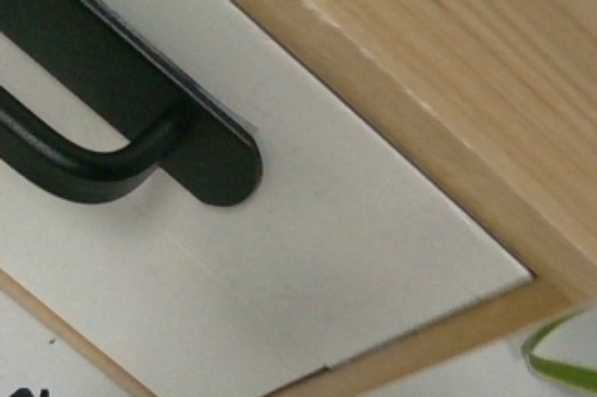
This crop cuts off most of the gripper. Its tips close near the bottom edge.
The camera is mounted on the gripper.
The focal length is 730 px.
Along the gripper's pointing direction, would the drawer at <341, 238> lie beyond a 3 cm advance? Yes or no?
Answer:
Yes
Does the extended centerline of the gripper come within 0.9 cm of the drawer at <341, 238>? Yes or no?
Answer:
No
